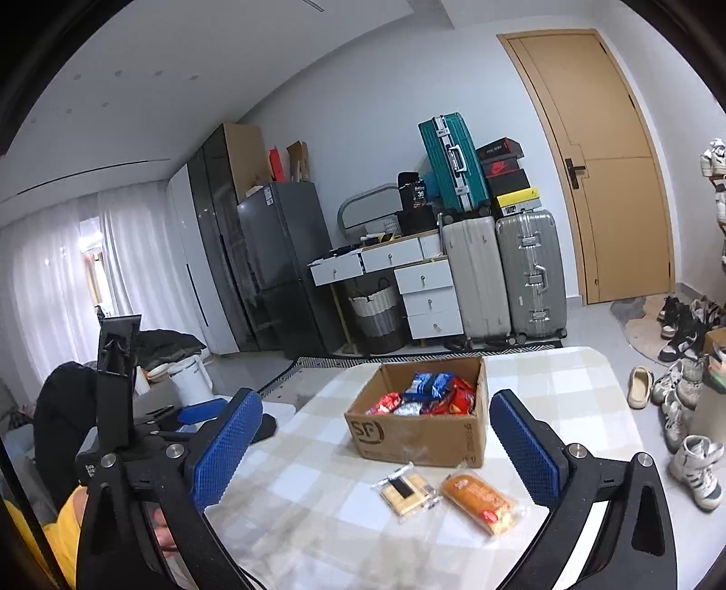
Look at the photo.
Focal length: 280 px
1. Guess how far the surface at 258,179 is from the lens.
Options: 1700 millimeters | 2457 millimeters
2457 millimeters
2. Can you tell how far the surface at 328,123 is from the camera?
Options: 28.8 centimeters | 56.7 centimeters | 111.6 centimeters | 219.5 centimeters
219.5 centimeters
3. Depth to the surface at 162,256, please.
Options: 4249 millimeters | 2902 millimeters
2902 millimeters
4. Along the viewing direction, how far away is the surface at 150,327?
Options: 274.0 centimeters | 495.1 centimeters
274.0 centimeters
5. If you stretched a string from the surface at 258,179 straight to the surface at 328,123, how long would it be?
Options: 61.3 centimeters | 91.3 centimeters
91.3 centimeters
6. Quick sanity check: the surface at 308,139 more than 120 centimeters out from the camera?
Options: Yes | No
Yes
